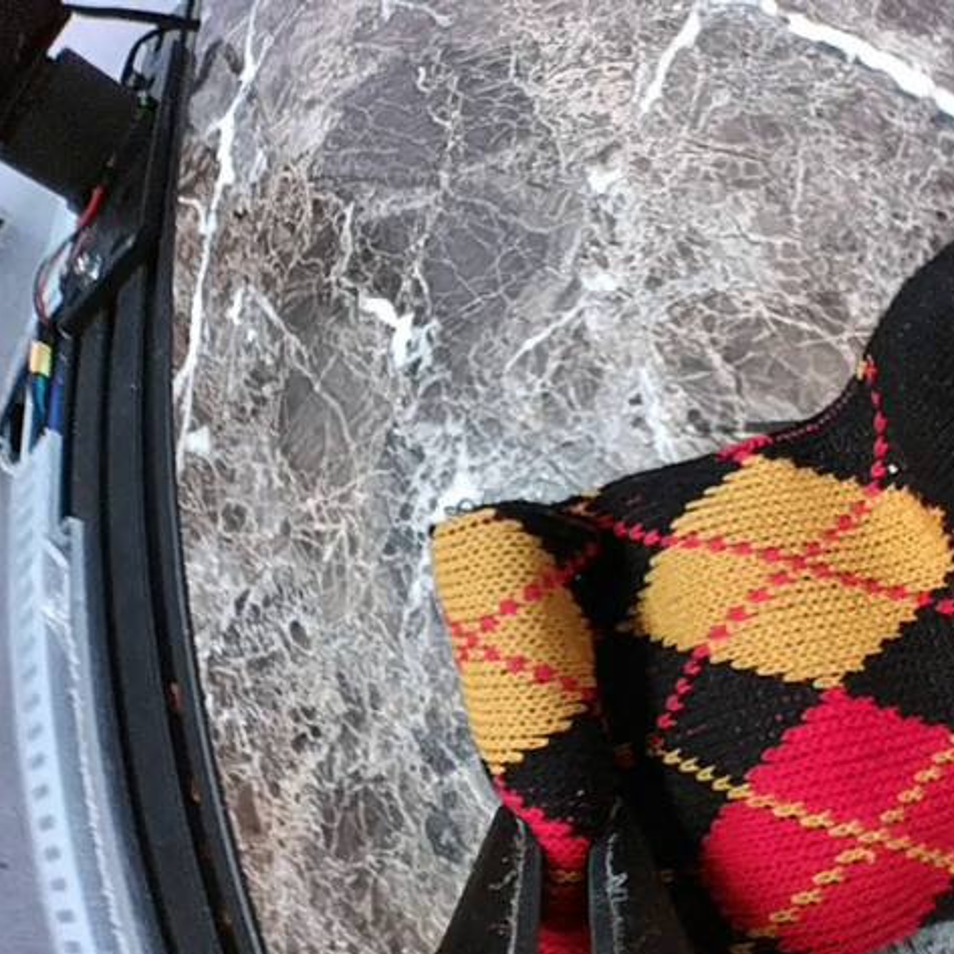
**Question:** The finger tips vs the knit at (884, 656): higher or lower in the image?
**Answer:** lower

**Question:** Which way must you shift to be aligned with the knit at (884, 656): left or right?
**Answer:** right

